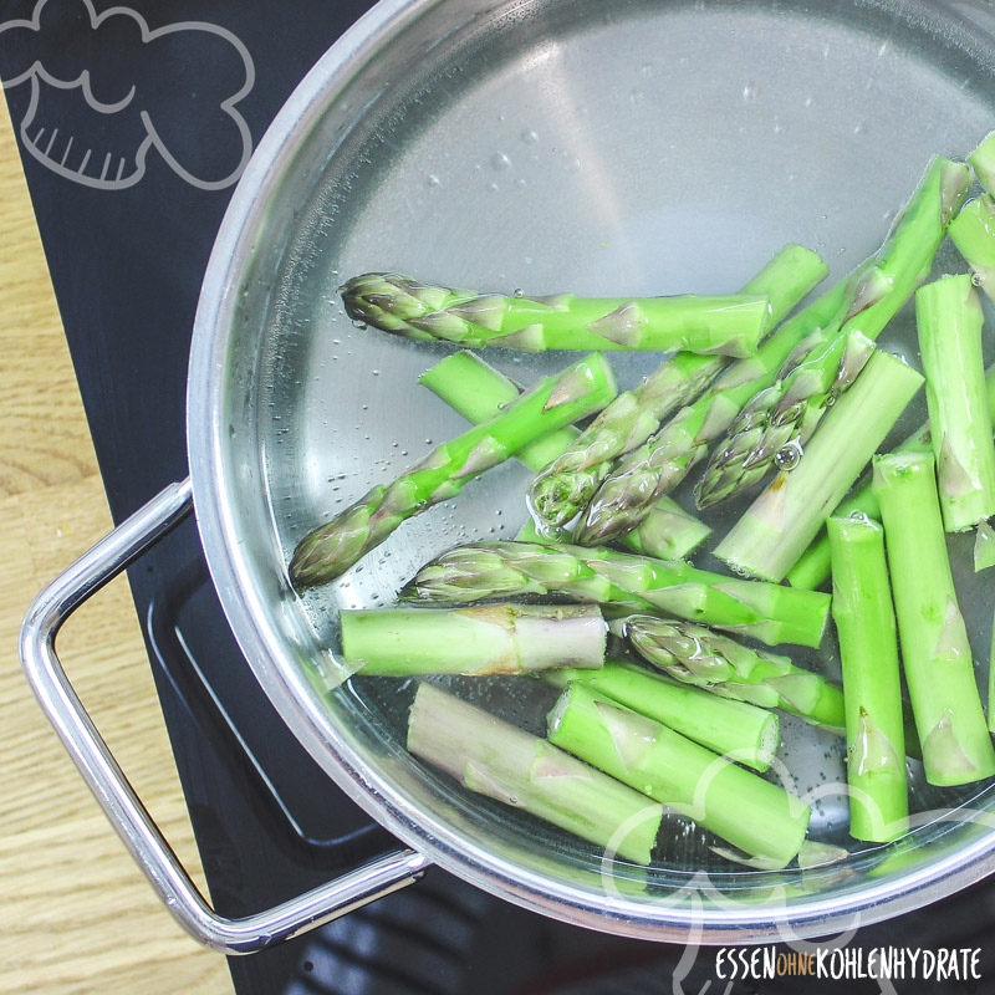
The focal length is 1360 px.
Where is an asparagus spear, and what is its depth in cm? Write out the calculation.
Pixel: (555, 317)
Opposite edges: (346, 306), (764, 328)
Size in the image = sqrt((764 - 346)^2 + (328 - 306)^2) = 419 px
Physical size ≈ 10.5 cm
Distance = focal length * physical size / size in the image = 1360 * 10.5 / 419 = 34.1 cm
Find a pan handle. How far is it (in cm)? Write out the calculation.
Pixel: (126, 795)
Opposite edges: (55, 578), (282, 937)
Size in the image = sqrt((282 - 55)^2 + (937 - 578)^2) = 425 px
Physical size ≈ 9.9 cm
Distance = focal length * physical size / size in the image = 1360 * 9.9 / 425 = 31.7 cm
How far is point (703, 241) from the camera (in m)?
0.361
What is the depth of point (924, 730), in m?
0.331
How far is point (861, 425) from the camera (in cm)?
33.7
